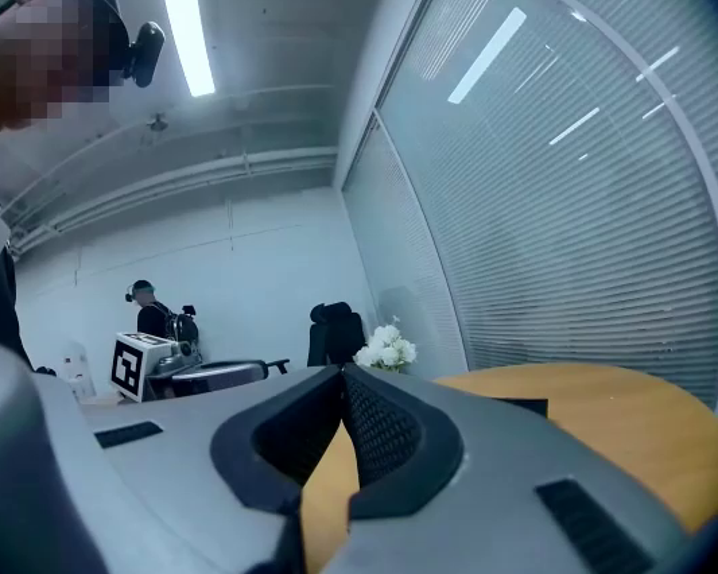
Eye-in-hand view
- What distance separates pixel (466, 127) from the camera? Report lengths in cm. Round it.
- 67 centimeters
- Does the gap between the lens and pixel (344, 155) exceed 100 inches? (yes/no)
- no
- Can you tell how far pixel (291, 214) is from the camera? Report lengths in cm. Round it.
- 225 centimeters
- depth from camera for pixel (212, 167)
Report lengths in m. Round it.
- 1.54 meters
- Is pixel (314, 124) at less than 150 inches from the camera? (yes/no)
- yes
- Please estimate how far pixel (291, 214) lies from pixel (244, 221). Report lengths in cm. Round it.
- 57 centimeters
